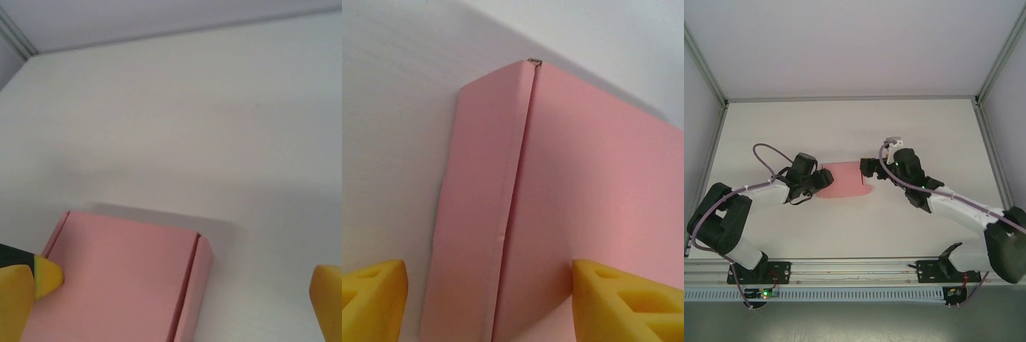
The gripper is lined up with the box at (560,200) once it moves 0.021 metres to the right and 0.025 metres up.
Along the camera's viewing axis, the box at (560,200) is 0.087 metres out.
